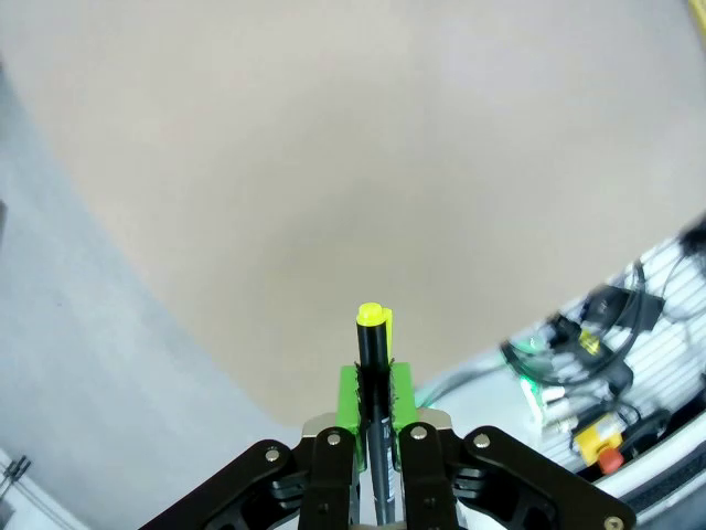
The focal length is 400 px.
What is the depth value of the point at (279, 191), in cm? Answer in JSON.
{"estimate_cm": 29.9}
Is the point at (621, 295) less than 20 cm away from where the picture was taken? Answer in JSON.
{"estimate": false}
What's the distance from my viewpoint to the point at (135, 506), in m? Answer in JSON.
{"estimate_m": 1.992}
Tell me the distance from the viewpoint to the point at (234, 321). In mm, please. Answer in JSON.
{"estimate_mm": 351}
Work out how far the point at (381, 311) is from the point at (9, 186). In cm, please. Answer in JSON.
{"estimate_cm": 181.1}
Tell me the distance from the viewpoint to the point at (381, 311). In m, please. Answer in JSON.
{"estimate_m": 0.133}
